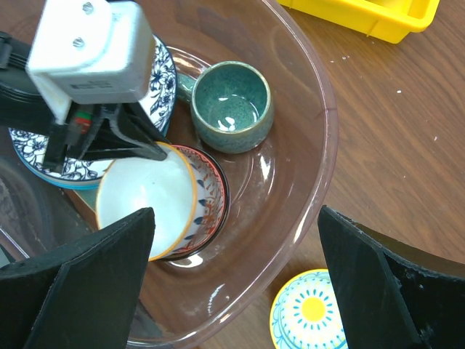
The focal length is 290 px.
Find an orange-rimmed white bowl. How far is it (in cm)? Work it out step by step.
Location: (167, 185)
Opposite edges: (108, 169), (198, 227)
Size in the image = sqrt((198 - 108)**2 + (227 - 169)**2) = 107 px
Real size ~ 11.0 cm
Depth = focal length * real size / size in the image = 290 * 11.0 / 107 = 29.8 cm
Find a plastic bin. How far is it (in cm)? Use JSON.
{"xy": [385, 19], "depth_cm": 37.8}
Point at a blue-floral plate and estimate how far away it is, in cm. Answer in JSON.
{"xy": [81, 174], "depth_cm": 32.3}
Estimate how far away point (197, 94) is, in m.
0.34
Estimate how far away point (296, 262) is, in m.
0.39
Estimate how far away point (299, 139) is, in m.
0.41
